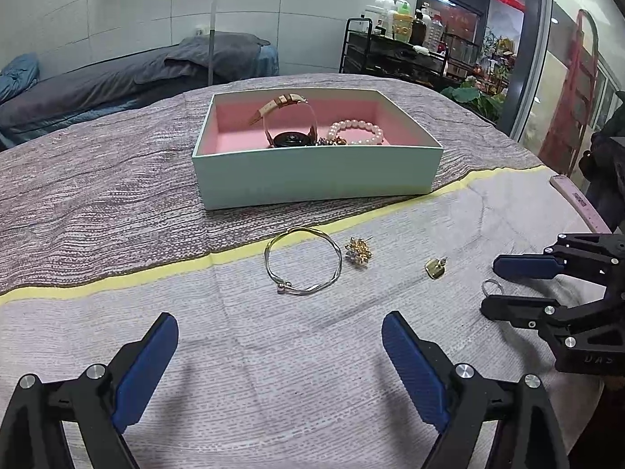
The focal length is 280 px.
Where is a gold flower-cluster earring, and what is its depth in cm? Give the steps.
Position in the image: (357, 249)
Edges: (347, 243), (369, 260)
Apparent size = √((369 − 347)² + (260 − 243)²) = 28 px
Real size ≈ 1.8 cm
Distance from the camera = focal length × real size ÷ apparent size = 280 × 1.8 ÷ 28 = 18.0 cm
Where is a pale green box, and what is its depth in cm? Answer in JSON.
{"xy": [307, 173], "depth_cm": 19.4}
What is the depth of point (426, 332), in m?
0.131
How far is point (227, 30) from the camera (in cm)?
113.5
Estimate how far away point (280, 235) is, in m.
0.189
